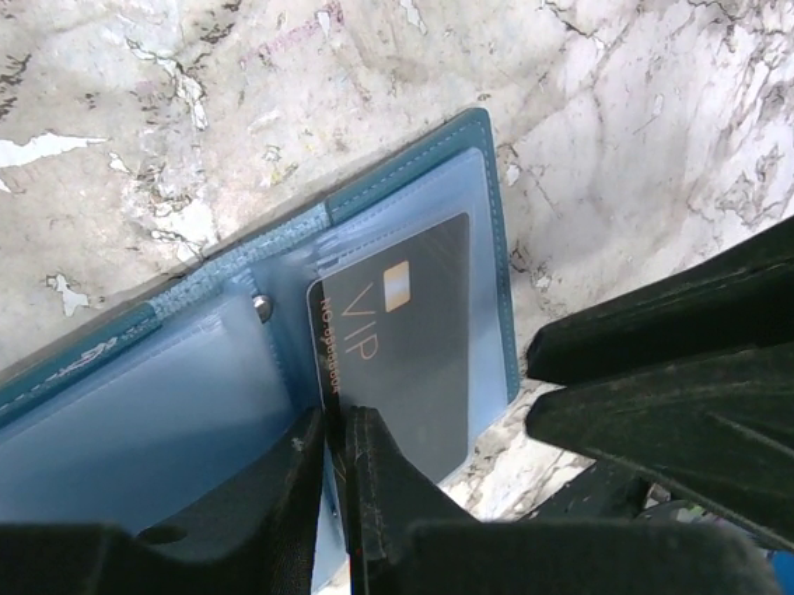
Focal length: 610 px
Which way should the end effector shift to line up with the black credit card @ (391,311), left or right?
right
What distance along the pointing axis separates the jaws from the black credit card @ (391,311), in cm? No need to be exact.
2
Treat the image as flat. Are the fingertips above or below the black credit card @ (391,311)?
below
